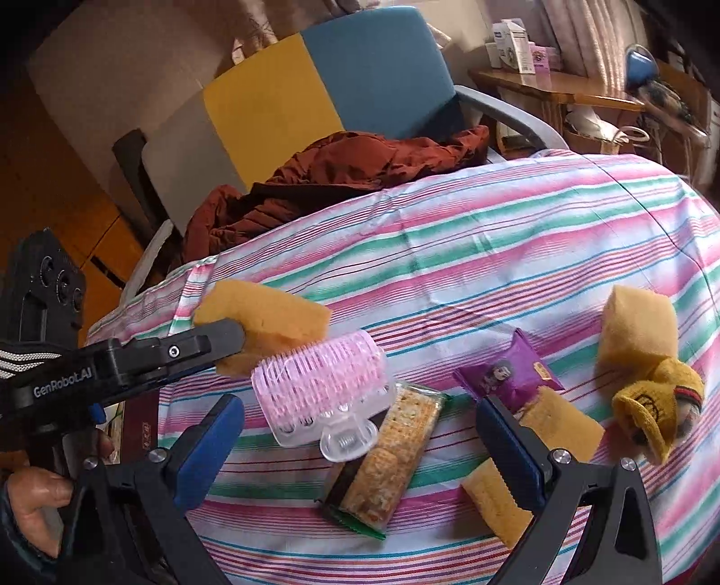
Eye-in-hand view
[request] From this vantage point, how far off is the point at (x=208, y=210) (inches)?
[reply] roughly 20.5 inches
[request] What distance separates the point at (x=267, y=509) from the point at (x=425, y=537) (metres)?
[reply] roughly 0.121 metres
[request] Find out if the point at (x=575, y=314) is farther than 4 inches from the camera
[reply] yes
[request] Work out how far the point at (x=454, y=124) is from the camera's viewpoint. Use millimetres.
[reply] roughly 672 millimetres
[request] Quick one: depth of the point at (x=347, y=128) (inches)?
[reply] roughly 27.5 inches
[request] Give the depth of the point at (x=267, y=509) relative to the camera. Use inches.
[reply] roughly 6.7 inches
